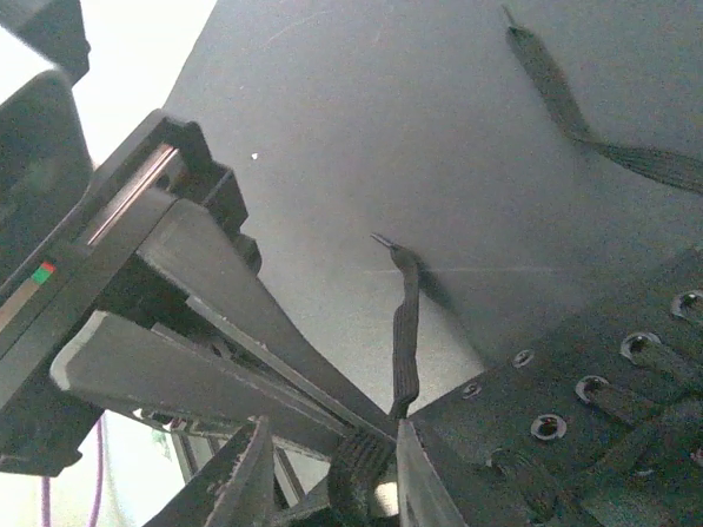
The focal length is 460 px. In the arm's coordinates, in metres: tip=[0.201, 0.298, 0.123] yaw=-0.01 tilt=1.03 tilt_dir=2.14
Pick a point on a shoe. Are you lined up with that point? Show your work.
Shoe: at (591, 454)
Where the gripper would land, going straight down: (381, 446)
Gap right in the picture ≈ 0.031 m
Gap up in the picture ≈ -0.002 m
Picture right, in the arm's axes = (cos(yaw), sin(yaw)) = (cos(-0.01), sin(-0.01)) = (1.000, -0.010)
Picture up, in the arm's axes = (-sin(yaw), cos(yaw)) = (0.010, 1.000)
Move = gap right * picture right + gap up * picture up = 0.031 * (1.000, -0.010) + (-0.002) * (0.010, 1.000) = (0.031, -0.002) m
Goal = tip + move = (0.201, 0.298) + (0.031, -0.002) = (0.232, 0.296) m
Distance to move = sqrt(0.031^2 + (-0.002)^2) = 0.031 m
Lined up (within 0.02 m)? 0.031 >= 0.02, so no
